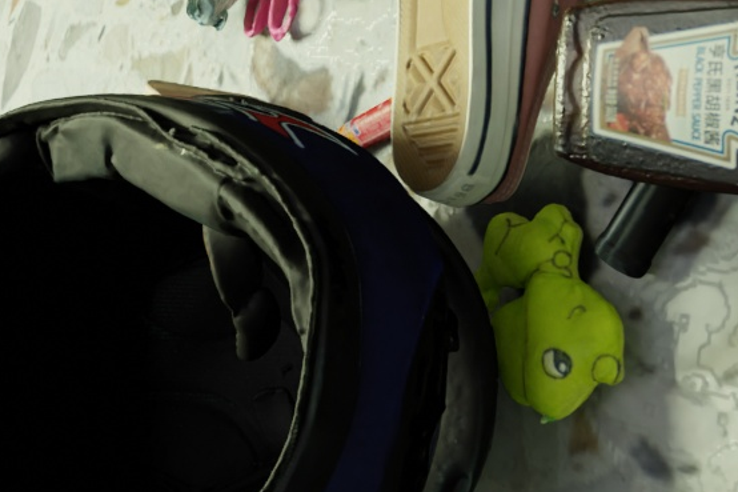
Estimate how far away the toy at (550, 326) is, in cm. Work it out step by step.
Edge pixels: (508, 212), (558, 420)
Actual span ≈ 10.0 cm
Span in pixels = √((558 - 508)² + (420 - 212)²) = 214 px
Focal length ≈ 1220 px
Depth = focal length · actual span / span in pixels = 1220 · 10.0 / 214 = 57.0 cm
